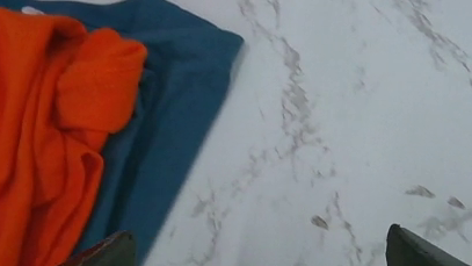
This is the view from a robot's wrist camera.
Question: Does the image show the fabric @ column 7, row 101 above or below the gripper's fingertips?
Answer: above

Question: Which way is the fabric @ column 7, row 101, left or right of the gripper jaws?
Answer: left

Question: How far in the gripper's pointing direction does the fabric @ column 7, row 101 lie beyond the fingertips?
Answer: 115 mm

